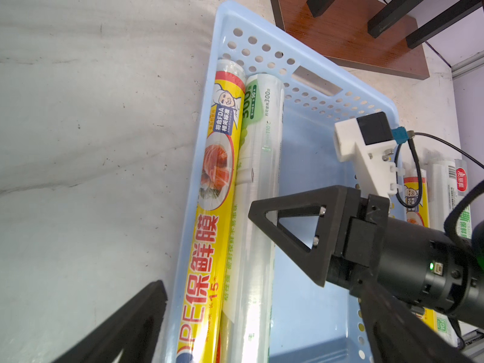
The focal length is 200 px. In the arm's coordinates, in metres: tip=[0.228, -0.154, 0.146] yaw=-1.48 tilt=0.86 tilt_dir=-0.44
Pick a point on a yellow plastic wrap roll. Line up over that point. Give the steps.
Yellow plastic wrap roll: pixel (216, 188)
Going straight down, the gripper lands at: (212, 267)
Error right in the picture ≈ -0.001 m
Error up in the picture ≈ 0.062 m
Picture right, in the arm's axes = (cos(yaw), sin(yaw)) = (cos(-1.48), sin(-1.48)) = (0.091, -0.996)
Picture up, in the arm's axes = (-sin(yaw), cos(yaw)) = (0.996, 0.091)
Move = error right × picture right + error up × picture up = -0.001 × (0.091, -0.996) + 0.062 × (0.996, 0.091) = (0.062, 0.007) m
Goal = tip + move = (0.228, -0.154) + (0.062, 0.007) = (0.290, -0.147) m
Length of the move = √(0.062² + 0.007²) = 0.062 m
Lined up already (within 0.02 m)? 0.062 ≥ 0.02, so no
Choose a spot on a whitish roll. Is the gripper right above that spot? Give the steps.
Whitish roll: pixel (257, 172)
Going straight down, the gripper lands at: (212, 267)
Error right in the picture ≈ 0.037 m
Error up in the picture ≈ 0.080 m
Picture right, in the arm's axes = (cos(yaw), sin(yaw)) = (cos(-1.48), sin(-1.48)) = (0.091, -0.996)
Picture up, in the arm's axes = (-sin(yaw), cos(yaw)) = (0.996, 0.091)
Move = error right × picture right + error up × picture up = 0.037 × (0.091, -0.996) + 0.080 × (0.996, 0.091) = (0.083, -0.030) m
Goal = tip + move = (0.228, -0.154) + (0.083, -0.030) = (0.311, -0.184) m
Length of the move = √(0.083² + (-0.030)²) = 0.088 m
Lined up (within 0.02 m)? 0.088 ≥ 0.02, so no
